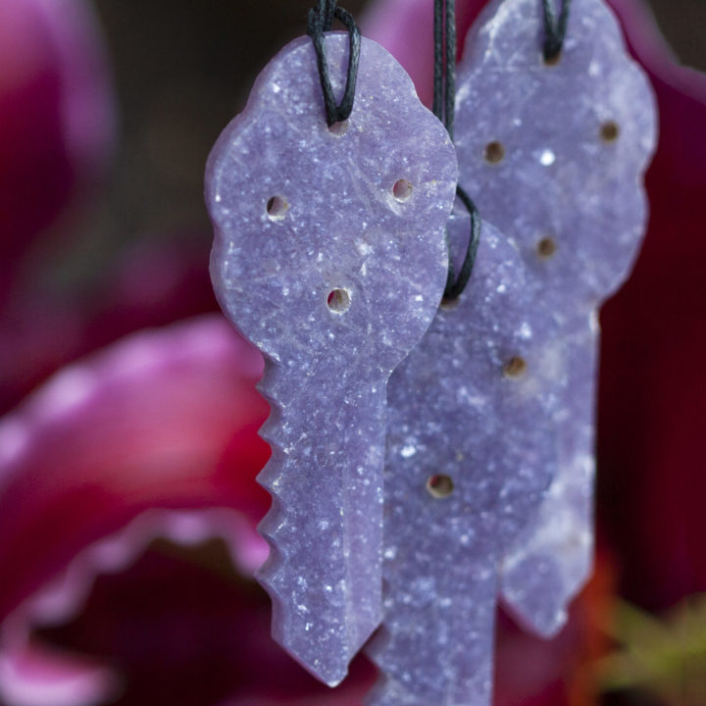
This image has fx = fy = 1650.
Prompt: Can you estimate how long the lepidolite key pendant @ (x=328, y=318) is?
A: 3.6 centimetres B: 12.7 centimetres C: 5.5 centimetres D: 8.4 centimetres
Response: C

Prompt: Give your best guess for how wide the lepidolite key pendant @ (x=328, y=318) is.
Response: 1.8 centimetres.

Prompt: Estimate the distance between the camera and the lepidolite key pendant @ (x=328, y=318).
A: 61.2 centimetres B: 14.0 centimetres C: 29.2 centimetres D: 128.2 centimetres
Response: B

